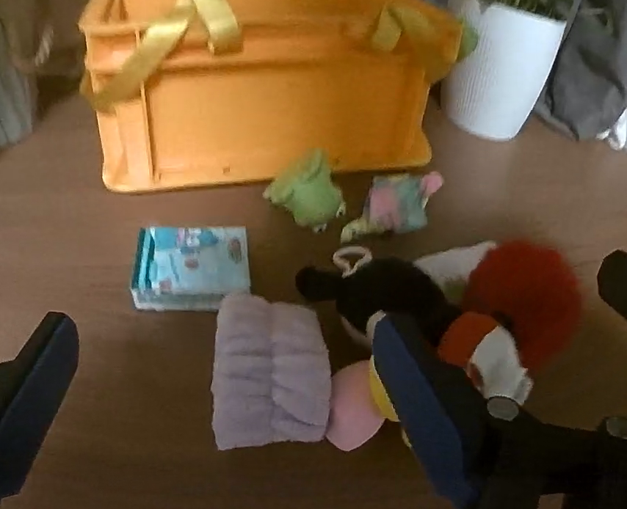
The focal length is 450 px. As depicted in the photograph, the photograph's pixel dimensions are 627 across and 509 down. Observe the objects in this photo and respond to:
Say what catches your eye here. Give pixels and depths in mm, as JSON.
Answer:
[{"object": "pastel toy", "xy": [399, 202], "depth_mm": 323}, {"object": "lilac cloth", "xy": [271, 370], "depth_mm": 202}, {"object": "green toy", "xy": [307, 191], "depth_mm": 316}, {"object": "black plush", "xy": [385, 286], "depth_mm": 248}, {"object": "white plant pot", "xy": [502, 73], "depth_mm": 417}, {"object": "red pom-pom", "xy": [524, 293], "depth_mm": 233}]

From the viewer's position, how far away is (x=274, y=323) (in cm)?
22.4

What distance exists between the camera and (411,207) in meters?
0.325

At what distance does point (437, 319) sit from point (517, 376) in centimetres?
5.2

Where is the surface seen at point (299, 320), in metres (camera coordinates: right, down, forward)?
(-0.006, 0.034, 0.229)

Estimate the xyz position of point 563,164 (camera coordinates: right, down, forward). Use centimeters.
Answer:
(30.2, -9.3, 47.0)

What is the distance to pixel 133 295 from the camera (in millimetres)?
253

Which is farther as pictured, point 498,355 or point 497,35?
point 497,35

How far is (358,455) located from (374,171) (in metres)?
0.249

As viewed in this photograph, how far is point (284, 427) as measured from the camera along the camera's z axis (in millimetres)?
197

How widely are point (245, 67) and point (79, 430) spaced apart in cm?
25.6

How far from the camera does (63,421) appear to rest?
20.6 centimetres

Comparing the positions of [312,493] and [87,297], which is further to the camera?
[87,297]

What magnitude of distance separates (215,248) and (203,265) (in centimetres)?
1.6

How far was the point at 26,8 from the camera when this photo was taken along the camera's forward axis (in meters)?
0.292

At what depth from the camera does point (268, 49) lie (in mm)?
285

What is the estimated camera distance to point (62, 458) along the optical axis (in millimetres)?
191

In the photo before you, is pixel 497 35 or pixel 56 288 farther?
pixel 497 35
